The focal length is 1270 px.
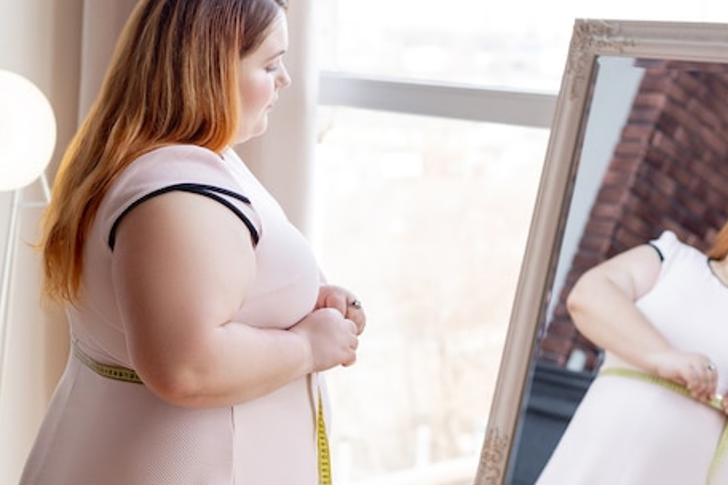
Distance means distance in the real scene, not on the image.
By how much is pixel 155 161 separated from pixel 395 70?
161 cm

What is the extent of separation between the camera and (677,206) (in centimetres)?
187

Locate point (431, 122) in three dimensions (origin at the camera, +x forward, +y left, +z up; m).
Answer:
(3.75, -0.20, 0.35)

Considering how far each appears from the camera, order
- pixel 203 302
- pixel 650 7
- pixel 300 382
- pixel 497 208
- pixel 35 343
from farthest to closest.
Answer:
pixel 497 208
pixel 35 343
pixel 650 7
pixel 300 382
pixel 203 302

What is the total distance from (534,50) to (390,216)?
1.28 metres

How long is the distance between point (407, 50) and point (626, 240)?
55.5 inches

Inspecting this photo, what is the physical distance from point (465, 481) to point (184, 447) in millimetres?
2716

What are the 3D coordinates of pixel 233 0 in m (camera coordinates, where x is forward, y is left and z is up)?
(1.75, 0.18, 0.33)

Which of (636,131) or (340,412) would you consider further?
(340,412)

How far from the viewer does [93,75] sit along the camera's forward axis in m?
3.09

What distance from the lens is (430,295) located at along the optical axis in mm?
4330

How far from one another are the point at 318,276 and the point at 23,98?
112cm

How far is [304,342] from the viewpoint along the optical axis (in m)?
1.73

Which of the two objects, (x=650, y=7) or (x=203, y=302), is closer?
(x=203, y=302)

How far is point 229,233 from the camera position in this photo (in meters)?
1.56

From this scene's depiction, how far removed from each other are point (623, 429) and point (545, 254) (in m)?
0.31

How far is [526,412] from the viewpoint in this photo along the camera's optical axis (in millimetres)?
1973

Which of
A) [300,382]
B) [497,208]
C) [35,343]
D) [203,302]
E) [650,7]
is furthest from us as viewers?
[497,208]

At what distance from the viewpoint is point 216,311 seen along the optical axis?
155cm

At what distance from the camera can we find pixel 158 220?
1.54 m

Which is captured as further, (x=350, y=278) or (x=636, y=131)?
(x=350, y=278)

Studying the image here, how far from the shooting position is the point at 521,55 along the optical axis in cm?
295

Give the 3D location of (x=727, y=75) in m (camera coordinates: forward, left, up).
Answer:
(1.87, -0.53, 0.25)
